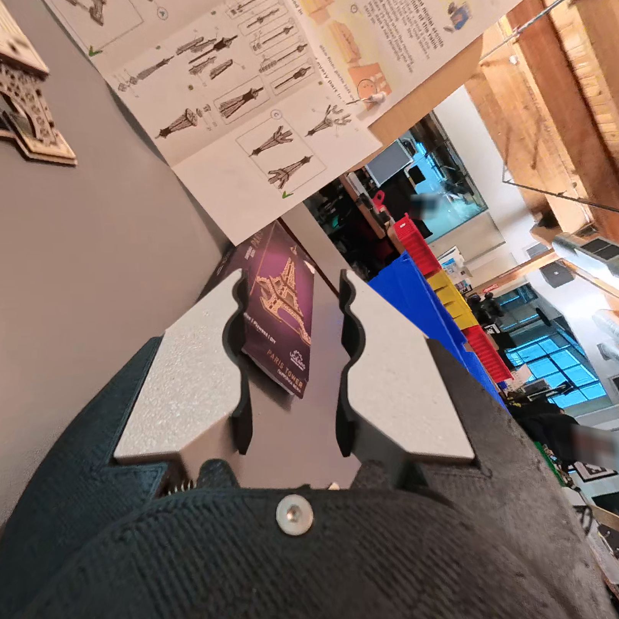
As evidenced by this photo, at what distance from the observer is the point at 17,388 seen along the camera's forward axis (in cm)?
9.8

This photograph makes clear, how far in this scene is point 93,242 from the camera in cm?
14.8

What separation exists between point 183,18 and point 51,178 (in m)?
0.191

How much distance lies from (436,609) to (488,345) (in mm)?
2132

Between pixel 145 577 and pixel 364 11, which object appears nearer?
pixel 145 577

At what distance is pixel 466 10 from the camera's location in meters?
0.315

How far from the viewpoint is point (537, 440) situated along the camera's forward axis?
306.9 cm

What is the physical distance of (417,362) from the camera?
0.086m

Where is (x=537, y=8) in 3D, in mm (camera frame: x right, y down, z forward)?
(2721, -3609, 3706)

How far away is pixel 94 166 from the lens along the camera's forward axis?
0.173 metres

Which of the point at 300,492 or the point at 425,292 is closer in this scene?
the point at 300,492

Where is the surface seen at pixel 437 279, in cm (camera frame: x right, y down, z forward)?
(71.4, -17.6, 176.0)

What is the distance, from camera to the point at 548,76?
416.6 cm

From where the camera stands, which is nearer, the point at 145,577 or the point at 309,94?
the point at 145,577

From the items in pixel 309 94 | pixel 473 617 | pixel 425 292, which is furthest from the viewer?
pixel 425 292

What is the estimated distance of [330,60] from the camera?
290 mm

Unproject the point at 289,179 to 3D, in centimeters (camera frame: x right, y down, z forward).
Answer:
(-1.7, -11.0, 25.5)

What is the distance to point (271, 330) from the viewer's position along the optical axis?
210 mm

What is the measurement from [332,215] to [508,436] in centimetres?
258.6

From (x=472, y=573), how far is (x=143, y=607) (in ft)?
0.148

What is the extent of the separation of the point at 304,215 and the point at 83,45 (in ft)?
1.127

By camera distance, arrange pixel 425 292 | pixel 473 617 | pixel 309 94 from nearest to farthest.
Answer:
pixel 473 617, pixel 309 94, pixel 425 292

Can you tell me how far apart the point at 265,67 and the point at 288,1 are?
0.060m
